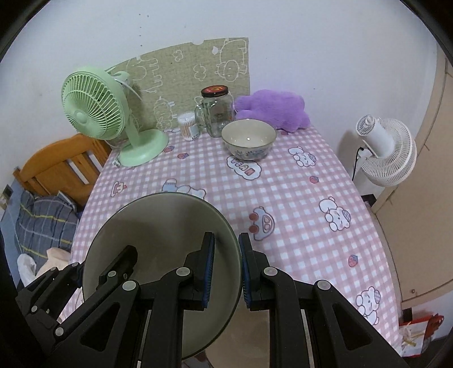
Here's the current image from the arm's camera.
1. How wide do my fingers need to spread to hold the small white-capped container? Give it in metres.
0.049 m
